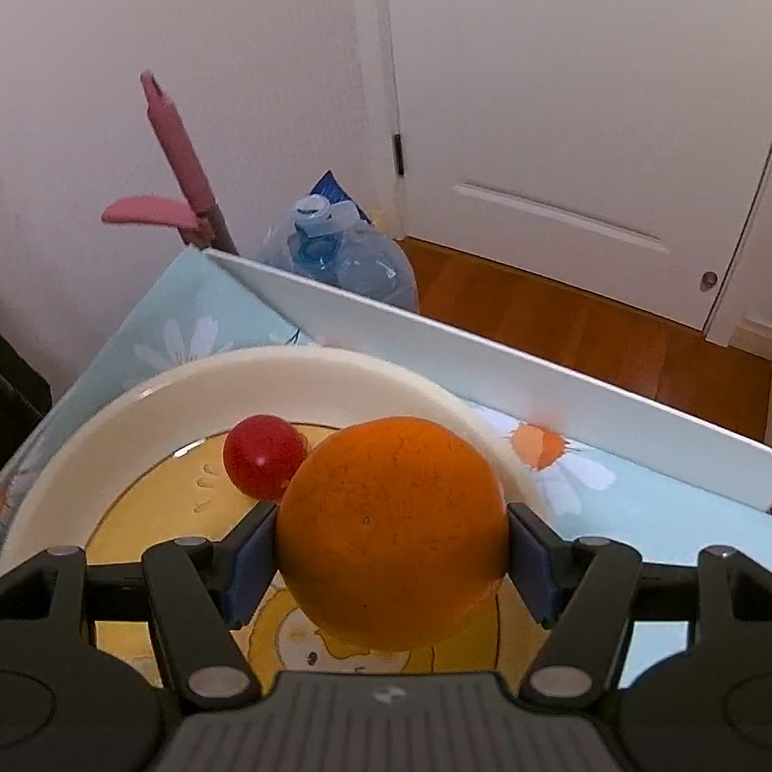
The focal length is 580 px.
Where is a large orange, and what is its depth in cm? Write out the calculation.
Pixel: (389, 524)
Endpoints: (277, 547), (507, 521)
Span in pixels = √((507 - 277)² + (547 - 521)²) = 231 px
True span ≈ 5.0 cm
Depth = focal length · true span / span in pixels = 580 · 5.0 / 231 = 12.6 cm
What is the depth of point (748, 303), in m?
1.067
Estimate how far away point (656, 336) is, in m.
1.217
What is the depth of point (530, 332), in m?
1.261
